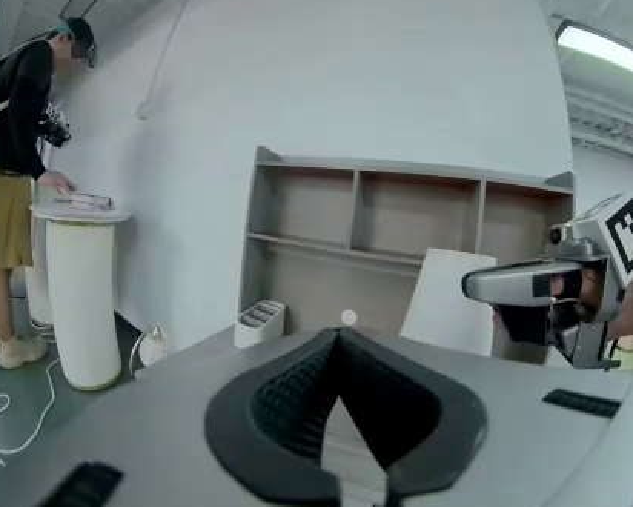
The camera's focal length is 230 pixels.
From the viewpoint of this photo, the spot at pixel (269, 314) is 76 cm away.
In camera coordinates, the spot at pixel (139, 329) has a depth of 118 cm.
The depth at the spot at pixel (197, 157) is 91 cm.
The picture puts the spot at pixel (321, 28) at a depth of 66 cm.
